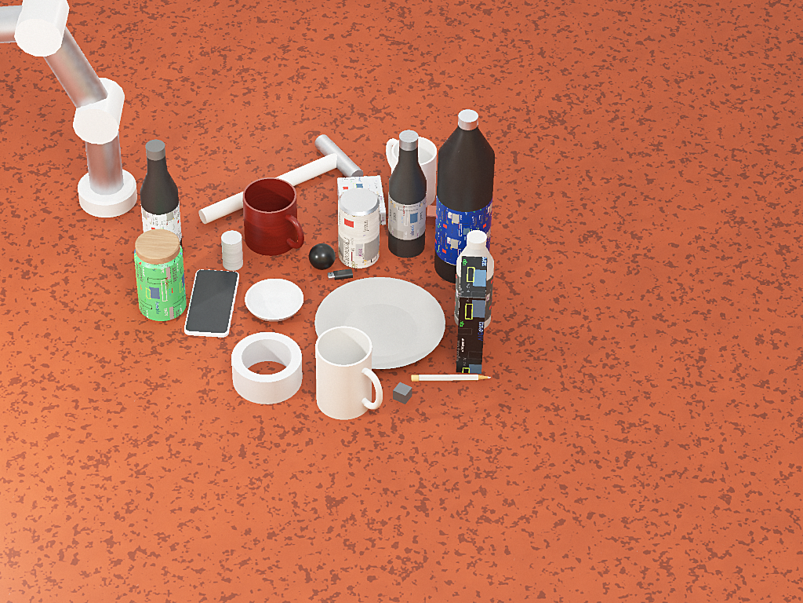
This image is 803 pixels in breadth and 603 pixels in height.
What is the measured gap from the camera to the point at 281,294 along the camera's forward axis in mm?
3479

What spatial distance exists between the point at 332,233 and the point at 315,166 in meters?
0.144

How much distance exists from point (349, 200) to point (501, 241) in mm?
279

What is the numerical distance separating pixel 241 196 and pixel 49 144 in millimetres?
373

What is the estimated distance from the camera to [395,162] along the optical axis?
3586mm

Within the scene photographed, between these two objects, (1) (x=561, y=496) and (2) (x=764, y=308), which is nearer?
(1) (x=561, y=496)

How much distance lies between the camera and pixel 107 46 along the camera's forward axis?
394.0 centimetres

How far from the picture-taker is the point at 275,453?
324.5 cm

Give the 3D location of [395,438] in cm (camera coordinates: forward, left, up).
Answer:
(327.0, 0.9, -20.4)

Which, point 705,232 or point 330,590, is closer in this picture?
point 330,590

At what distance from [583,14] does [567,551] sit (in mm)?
1270

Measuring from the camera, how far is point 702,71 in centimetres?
391.4

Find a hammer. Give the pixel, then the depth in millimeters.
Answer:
(292,177), 3656 millimeters

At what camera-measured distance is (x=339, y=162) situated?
145.13 inches

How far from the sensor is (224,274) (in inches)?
138.09

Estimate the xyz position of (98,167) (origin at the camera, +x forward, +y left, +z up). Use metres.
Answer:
(3.559, 0.491, 0.217)

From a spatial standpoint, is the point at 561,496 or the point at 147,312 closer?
the point at 561,496

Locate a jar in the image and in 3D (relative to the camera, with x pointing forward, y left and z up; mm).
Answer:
(160,275), at (3364, 370, 40)

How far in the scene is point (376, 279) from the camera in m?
3.487
